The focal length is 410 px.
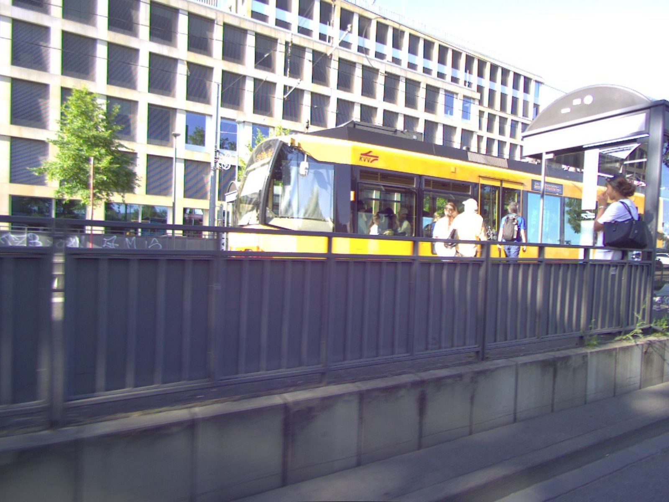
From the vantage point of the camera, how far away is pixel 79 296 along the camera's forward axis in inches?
77.9

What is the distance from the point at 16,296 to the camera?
1.89 m

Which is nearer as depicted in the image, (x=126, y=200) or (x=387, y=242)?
(x=387, y=242)

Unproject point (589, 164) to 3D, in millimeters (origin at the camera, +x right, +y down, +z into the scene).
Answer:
(3279, -1073, 5172)

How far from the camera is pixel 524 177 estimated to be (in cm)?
1043

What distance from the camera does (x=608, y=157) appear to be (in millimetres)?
7218

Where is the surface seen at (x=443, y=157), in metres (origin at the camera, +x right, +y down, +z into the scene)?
(2.47, -2.03, 9.23)

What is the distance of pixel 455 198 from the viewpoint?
646 centimetres

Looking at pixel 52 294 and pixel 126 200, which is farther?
pixel 126 200

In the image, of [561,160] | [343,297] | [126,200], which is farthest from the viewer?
[126,200]

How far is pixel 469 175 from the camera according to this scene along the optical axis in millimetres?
9572

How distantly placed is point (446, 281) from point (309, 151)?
5.23 meters

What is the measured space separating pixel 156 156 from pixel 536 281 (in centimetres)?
3372

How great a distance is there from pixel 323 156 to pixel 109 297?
615cm

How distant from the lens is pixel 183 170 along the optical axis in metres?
33.6

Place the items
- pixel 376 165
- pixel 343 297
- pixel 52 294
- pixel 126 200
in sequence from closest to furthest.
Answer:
pixel 52 294, pixel 343 297, pixel 376 165, pixel 126 200

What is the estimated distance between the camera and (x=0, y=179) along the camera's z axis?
2805cm

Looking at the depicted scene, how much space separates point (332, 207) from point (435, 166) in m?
2.73

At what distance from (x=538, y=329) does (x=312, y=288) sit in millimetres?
2320

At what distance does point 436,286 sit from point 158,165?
33.6 m

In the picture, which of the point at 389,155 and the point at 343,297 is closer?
the point at 343,297

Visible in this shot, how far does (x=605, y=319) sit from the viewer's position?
423cm

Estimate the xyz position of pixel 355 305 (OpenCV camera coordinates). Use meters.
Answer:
(0.14, 0.35, 2.74)
